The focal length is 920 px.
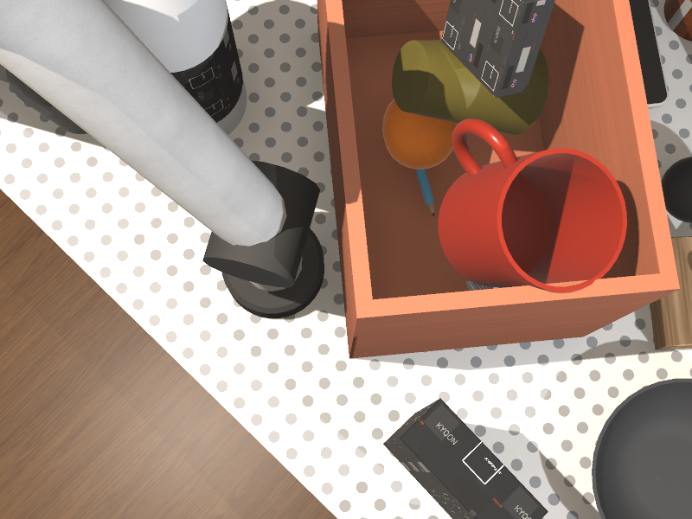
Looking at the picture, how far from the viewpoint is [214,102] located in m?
0.735

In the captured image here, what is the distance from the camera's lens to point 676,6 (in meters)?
0.812

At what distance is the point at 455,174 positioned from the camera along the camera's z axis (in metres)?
0.805

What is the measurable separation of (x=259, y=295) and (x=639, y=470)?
34.3 centimetres

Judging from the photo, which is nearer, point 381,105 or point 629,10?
point 629,10

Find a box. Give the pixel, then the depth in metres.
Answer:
(459,468), 0.575 metres

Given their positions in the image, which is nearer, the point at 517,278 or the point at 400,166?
the point at 517,278

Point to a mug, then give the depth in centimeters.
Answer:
(540,215), 65.9 centimeters

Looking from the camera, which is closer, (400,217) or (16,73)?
(16,73)

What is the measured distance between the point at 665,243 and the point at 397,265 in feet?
0.874

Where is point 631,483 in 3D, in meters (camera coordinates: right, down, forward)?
(0.234, 0.183, 0.749)

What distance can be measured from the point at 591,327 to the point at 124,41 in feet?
1.483

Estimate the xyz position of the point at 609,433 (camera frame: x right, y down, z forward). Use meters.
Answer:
(0.210, 0.139, 0.731)

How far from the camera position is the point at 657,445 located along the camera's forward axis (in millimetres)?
756

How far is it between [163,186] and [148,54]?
0.093m

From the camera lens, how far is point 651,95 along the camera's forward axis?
81.9 cm

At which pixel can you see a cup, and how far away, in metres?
[460, 92], 0.687 metres

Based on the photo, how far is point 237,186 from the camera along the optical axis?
534 mm

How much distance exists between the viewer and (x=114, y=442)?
1374 mm

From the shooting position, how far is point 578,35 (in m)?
0.686
